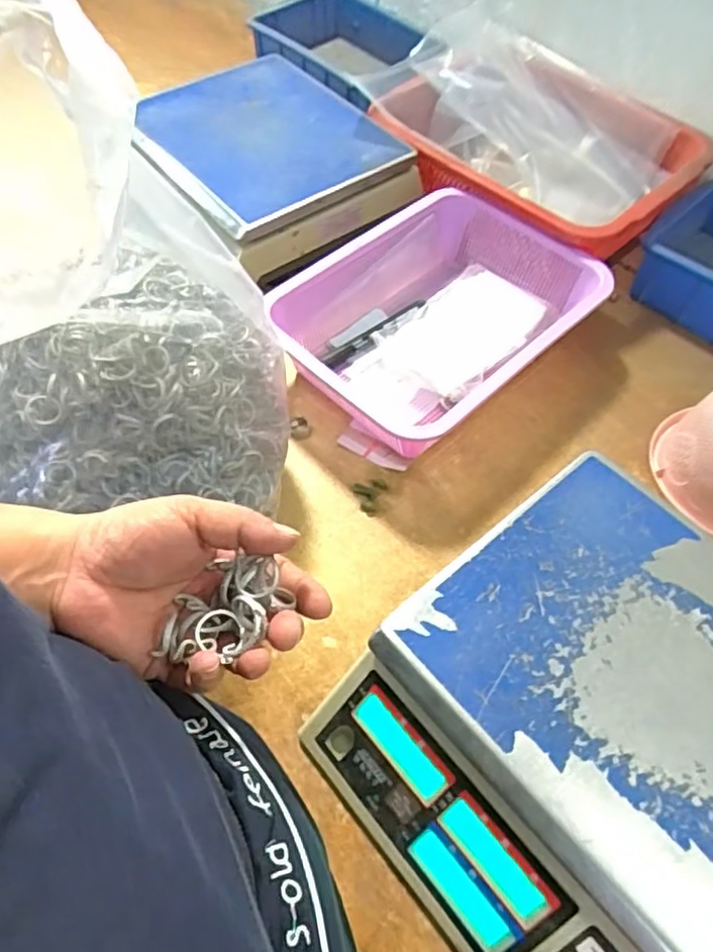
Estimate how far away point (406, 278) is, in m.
0.614
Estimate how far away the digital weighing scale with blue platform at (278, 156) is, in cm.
73.9
